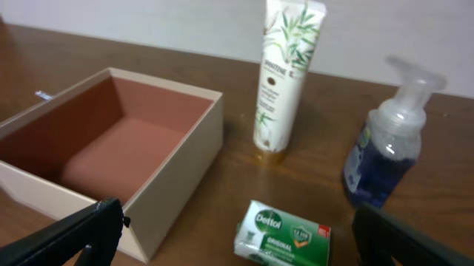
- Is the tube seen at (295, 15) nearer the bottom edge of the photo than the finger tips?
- No.
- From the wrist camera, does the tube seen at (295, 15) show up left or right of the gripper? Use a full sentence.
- The lateral correction needed for the tube seen at (295, 15) is to the right.
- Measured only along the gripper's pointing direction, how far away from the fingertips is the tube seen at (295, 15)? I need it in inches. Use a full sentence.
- The gripper's remaining advance to be level with the tube seen at (295, 15) is 7.0 inches.
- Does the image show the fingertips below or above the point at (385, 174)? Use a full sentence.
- The fingertips appear below the point at (385, 174) in the image.
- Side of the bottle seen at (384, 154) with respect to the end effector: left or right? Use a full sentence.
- With respect to the fingers, the bottle seen at (384, 154) is located on the right.
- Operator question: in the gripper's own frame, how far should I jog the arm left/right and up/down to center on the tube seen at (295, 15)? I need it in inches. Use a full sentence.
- To line the gripper up with the tube seen at (295, 15) in its own frame, it should move 2.2 inches to the right and 3.0 inches up.
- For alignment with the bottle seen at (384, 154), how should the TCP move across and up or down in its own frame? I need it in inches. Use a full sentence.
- In the gripper's frame, pointing the fingers straight at the bottle seen at (384, 154) calls for a shift of 5.8 inches to the right and 1.8 inches down.
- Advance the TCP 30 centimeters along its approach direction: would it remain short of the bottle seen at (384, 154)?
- no
